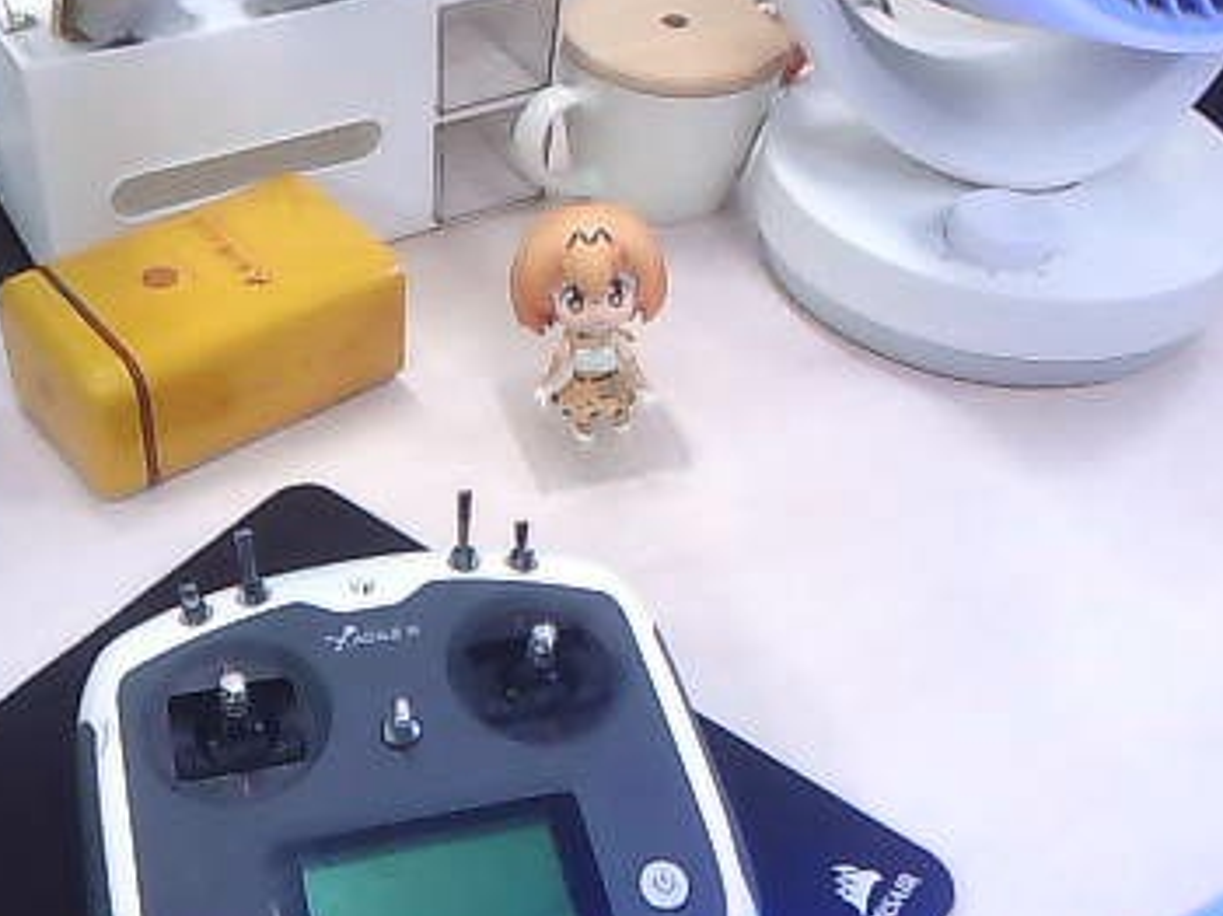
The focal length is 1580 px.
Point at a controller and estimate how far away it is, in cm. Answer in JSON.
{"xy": [414, 854], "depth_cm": 42.0}
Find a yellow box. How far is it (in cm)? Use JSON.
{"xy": [190, 337], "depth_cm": 57.0}
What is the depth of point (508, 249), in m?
0.71
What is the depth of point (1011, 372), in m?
0.64
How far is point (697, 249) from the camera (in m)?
0.71
